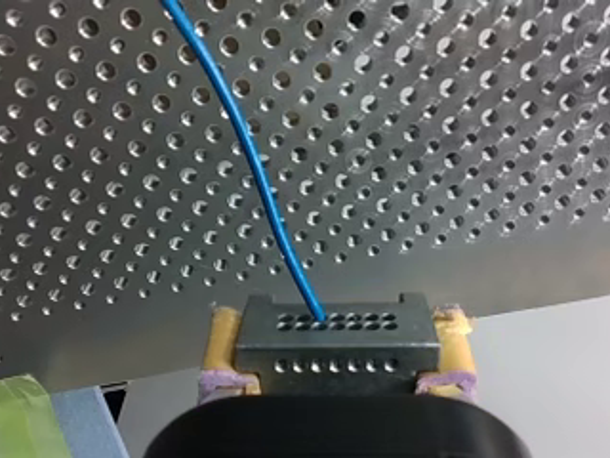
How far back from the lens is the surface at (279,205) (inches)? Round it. approximately 12 inches
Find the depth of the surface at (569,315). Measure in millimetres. approximately 892 millimetres
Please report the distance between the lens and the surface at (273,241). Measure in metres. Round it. approximately 0.33 metres
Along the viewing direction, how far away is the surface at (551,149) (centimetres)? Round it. approximately 30 centimetres
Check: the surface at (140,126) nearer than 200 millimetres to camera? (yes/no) no
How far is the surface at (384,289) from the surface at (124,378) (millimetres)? approximately 181 millimetres
